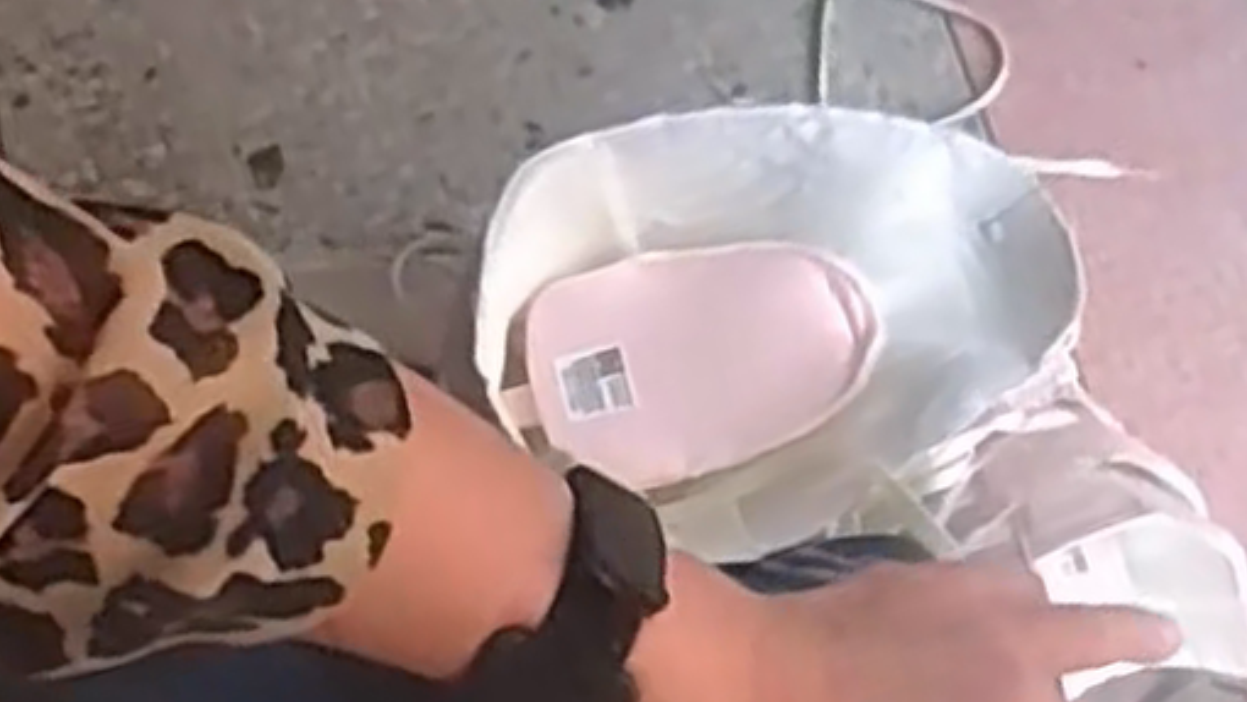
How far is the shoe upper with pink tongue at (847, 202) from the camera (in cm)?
60.7
